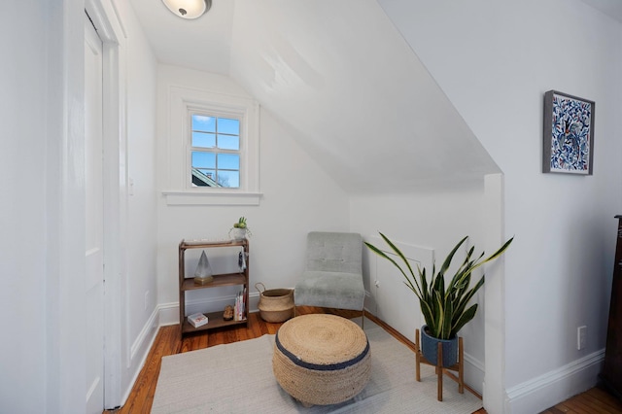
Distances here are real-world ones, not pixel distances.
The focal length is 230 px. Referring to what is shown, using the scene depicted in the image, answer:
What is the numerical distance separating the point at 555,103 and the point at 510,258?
0.88 m

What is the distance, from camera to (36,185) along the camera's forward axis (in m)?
0.63

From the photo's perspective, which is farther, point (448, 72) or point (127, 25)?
point (127, 25)

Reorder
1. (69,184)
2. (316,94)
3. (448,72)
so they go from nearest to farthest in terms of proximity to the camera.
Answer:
(69,184), (448,72), (316,94)

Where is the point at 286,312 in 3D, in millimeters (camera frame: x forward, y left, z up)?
(2205, 238, -1012)

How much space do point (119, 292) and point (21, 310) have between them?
0.78 m

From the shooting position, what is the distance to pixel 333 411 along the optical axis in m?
1.24

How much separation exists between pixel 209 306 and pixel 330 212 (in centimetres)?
160

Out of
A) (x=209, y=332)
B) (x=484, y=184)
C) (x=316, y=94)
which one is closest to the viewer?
(x=484, y=184)

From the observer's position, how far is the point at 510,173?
1203mm

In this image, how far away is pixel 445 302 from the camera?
1.30m

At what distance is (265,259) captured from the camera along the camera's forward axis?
8.08 ft

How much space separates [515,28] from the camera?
1197 millimetres

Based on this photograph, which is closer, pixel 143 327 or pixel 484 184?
pixel 484 184

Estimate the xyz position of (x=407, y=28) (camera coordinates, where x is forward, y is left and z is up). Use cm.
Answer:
(98, -41, 76)

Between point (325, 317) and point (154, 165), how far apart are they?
1894 millimetres

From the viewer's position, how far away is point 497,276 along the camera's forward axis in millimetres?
1227

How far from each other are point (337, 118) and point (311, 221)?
1261 mm

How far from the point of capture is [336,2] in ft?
3.51

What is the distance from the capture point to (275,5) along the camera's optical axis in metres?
1.30

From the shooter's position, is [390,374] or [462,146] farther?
[390,374]

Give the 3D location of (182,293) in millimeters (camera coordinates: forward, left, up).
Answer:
(1921, 1076, -719)

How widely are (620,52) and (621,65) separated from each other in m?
0.09
